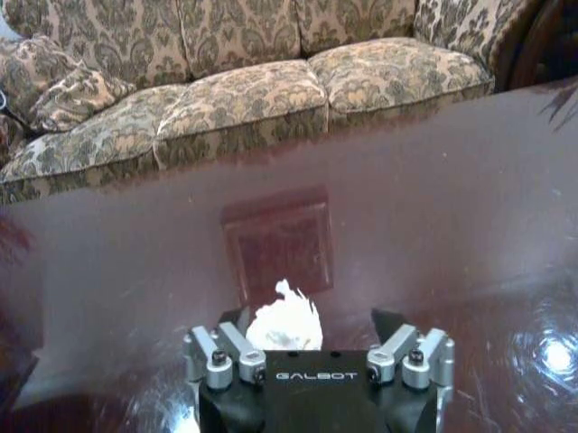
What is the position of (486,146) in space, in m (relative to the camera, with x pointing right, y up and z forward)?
(0.309, 0.089, 0.463)

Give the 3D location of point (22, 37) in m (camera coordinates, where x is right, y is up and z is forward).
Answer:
(-1.212, 0.619, 1.319)

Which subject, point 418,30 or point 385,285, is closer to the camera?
point 385,285

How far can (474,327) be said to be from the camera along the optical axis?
0.25 meters

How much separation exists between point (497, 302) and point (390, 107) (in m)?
0.72

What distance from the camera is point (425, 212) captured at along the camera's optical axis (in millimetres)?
375

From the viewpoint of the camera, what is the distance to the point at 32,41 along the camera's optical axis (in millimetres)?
1134

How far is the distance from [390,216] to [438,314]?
134 millimetres

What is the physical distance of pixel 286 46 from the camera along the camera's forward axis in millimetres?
1385

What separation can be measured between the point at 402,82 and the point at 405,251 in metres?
0.72

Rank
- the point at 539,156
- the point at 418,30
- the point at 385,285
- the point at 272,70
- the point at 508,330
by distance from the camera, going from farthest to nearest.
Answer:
1. the point at 418,30
2. the point at 272,70
3. the point at 539,156
4. the point at 385,285
5. the point at 508,330

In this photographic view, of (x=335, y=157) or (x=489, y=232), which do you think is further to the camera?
(x=335, y=157)

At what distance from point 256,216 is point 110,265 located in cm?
20.6

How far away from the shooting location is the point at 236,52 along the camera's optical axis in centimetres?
137.3

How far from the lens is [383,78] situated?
94.8 centimetres

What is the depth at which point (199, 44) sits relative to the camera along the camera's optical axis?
53.68 inches

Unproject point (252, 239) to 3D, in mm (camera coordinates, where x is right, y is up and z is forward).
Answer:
(-52, -18, 392)

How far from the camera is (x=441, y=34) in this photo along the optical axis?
3.804 feet

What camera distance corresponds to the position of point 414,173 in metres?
0.44

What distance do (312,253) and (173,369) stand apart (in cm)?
17.6

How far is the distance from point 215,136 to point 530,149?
759mm

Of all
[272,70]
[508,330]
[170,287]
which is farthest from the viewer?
[272,70]

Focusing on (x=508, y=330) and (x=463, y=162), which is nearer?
(x=508, y=330)
